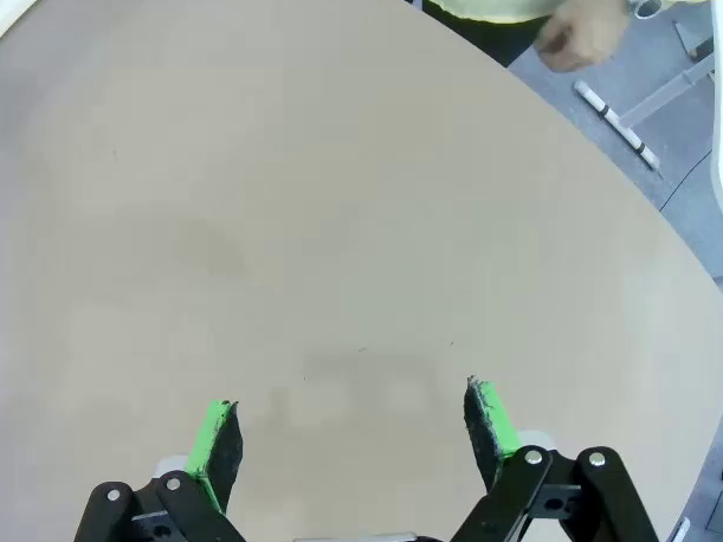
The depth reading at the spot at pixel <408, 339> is 26.9 cm.
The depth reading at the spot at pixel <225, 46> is 28.3 cm.
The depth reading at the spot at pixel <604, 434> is 28.3 cm.
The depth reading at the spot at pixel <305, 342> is 25.8 cm.
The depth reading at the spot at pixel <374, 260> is 27.4 cm.
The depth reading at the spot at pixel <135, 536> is 7.7 cm.
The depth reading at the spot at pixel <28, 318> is 22.5 cm.
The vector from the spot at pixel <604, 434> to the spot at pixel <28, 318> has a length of 43.6 cm.
